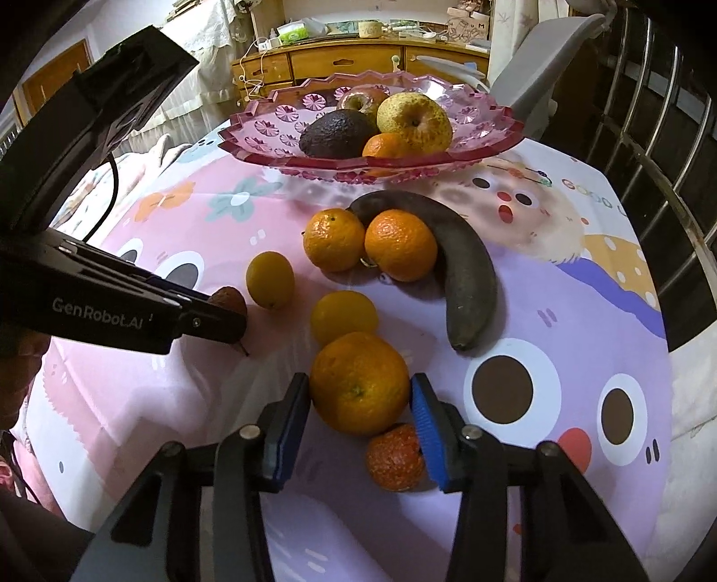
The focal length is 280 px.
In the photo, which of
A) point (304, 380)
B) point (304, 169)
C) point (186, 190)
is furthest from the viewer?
point (186, 190)

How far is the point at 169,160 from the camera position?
0.605 m

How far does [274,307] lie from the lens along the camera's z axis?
16.0 cm

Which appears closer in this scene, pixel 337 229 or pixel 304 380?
pixel 304 380

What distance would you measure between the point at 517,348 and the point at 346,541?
14.7cm

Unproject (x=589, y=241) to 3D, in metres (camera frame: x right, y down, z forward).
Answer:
(0.220, -0.065, 0.188)

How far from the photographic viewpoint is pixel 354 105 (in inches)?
9.16

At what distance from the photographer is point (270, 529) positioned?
10.5cm

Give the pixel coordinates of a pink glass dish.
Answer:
(489, 130)

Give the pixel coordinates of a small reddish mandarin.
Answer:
(395,457)

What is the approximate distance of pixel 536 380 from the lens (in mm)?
136

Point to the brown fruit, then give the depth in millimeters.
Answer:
(229, 298), 151 millimeters

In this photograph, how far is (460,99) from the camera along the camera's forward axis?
233mm

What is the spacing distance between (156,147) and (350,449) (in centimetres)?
108.4

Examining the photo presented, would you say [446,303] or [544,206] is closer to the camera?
[446,303]

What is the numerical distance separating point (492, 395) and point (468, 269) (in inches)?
2.89

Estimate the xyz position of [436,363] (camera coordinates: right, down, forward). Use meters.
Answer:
(0.043, 0.031, 0.148)

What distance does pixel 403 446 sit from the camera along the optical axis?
4.01 inches

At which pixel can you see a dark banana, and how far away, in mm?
(466, 278), 146 mm

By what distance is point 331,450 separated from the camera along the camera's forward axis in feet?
0.420

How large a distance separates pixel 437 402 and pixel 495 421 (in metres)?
0.064

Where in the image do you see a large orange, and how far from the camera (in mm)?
[359,381], 107 mm
